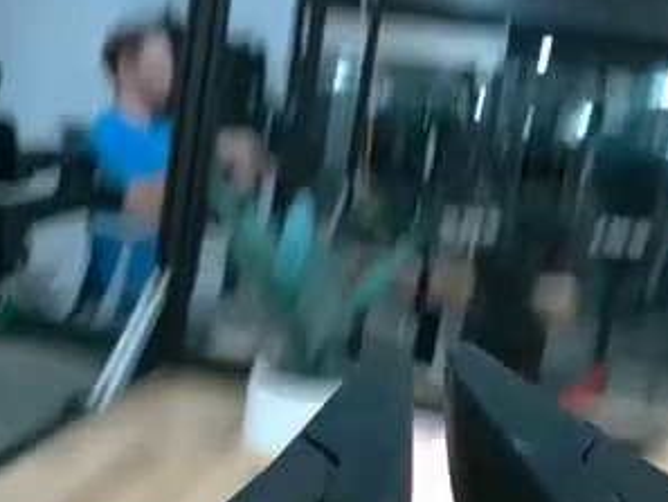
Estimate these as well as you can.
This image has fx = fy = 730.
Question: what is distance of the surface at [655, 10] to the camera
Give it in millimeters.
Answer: ~3802 mm

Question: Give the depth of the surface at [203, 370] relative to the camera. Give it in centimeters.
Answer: ~84.0 cm

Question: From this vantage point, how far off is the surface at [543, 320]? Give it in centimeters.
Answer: ~76.0 cm

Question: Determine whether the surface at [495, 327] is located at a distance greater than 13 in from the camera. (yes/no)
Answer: Yes

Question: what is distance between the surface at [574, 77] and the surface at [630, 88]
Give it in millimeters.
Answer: ~306 mm

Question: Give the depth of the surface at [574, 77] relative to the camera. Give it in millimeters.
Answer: ~3853 mm

